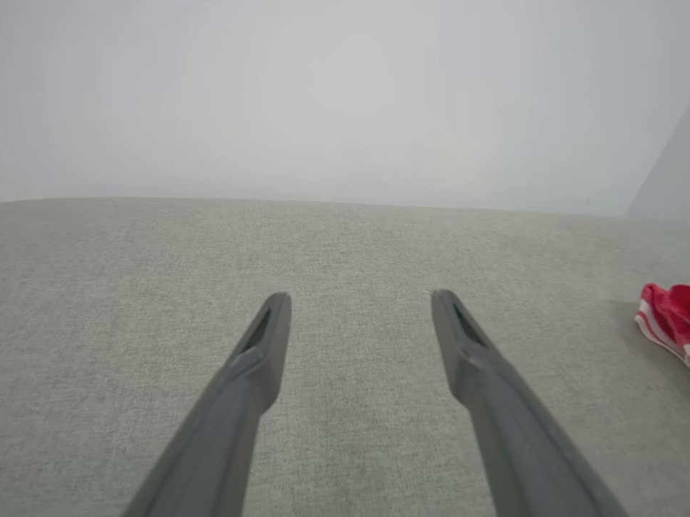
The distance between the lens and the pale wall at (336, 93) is 474 mm.
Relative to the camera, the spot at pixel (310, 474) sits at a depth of 162 mm.
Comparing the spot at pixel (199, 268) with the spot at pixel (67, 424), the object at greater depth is the spot at pixel (199, 268).
